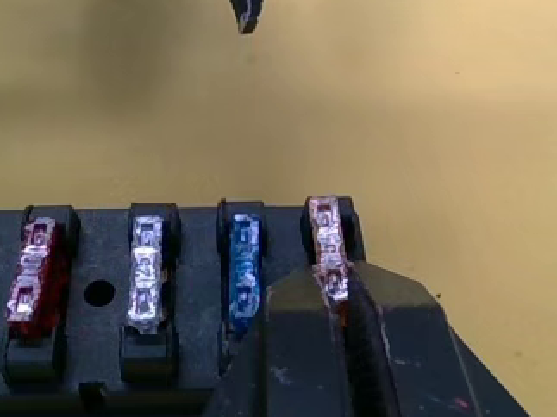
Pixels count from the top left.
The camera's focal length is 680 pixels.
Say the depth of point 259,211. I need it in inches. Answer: about 5.1 inches
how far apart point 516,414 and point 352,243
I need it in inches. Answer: about 2.5 inches
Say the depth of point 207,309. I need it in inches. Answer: about 4.8 inches
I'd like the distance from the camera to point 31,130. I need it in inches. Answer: about 6.8 inches
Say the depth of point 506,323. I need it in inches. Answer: about 5.7 inches
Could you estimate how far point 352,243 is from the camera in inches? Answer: about 5.0 inches
